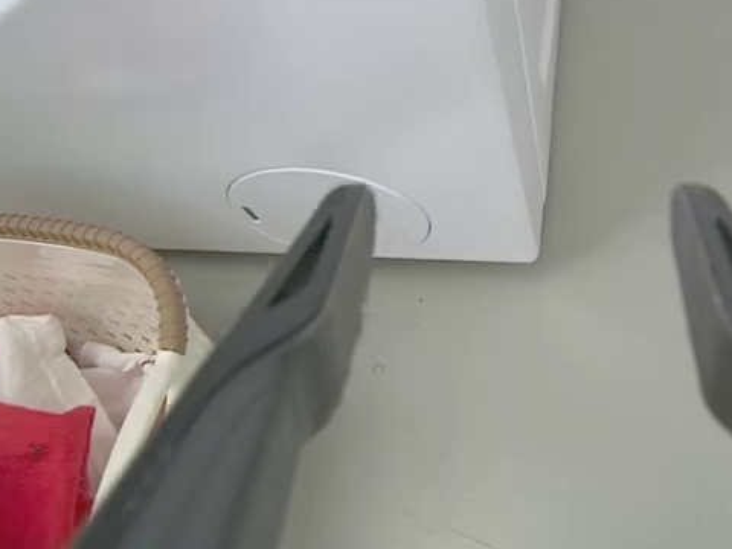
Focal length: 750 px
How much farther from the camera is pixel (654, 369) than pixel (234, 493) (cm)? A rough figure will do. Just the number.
36
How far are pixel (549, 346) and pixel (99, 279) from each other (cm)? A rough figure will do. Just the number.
25
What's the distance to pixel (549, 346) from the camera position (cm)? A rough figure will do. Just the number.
46
